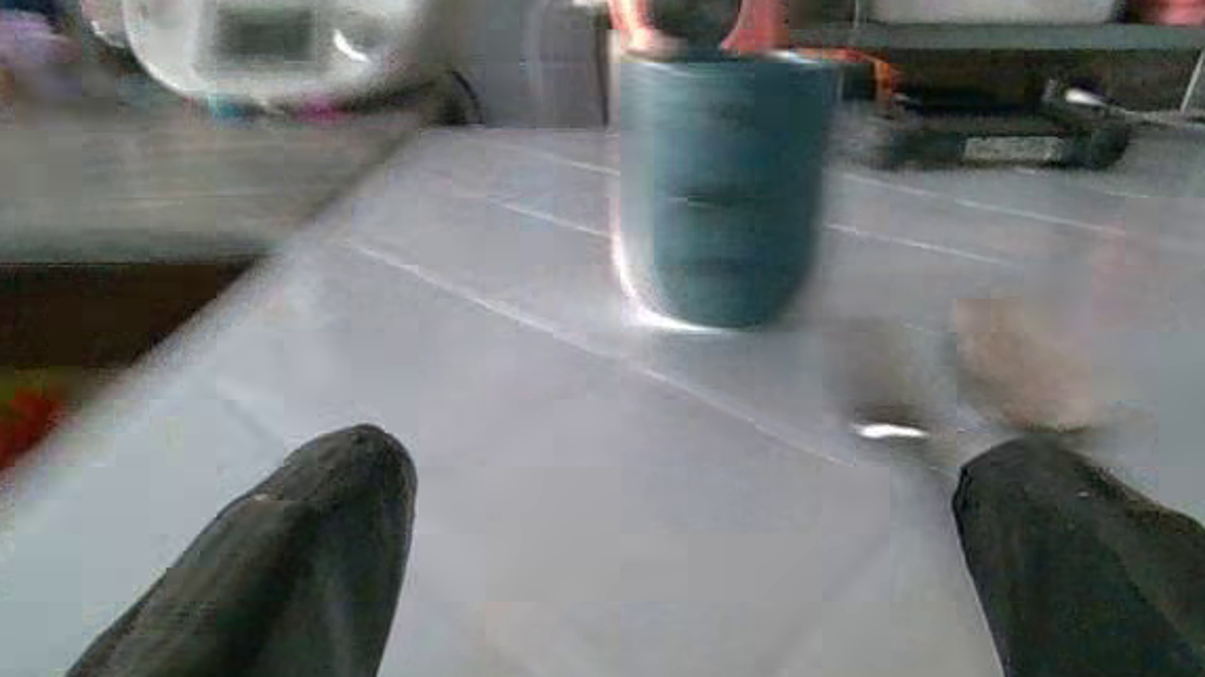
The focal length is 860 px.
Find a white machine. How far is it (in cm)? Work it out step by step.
Location: (291, 17)
Opposite edges: (125, 16), (446, 16)
Size in pixels = 446 - 125 = 321 px
Actual size ≈ 30.4 cm
Distance from the camera = focal length × actual size / size in pixels = 860 × 30.4 / 321 = 81.4 cm
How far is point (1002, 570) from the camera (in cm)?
9.2
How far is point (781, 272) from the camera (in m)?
0.313
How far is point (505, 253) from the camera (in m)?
0.419
